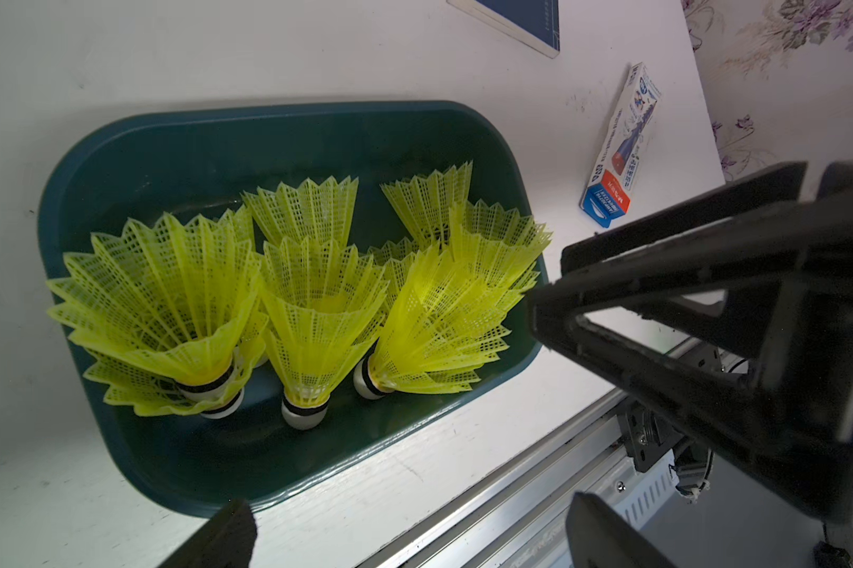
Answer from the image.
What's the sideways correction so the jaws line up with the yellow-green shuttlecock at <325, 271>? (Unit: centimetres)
left by 5.0 centimetres
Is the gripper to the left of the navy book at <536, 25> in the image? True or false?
true
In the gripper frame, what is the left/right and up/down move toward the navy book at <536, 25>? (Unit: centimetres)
right by 11.5 centimetres and up by 16.5 centimetres
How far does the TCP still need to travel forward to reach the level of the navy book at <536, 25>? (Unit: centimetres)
about 35.7 centimetres
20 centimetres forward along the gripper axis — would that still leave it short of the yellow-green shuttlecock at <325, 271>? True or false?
false
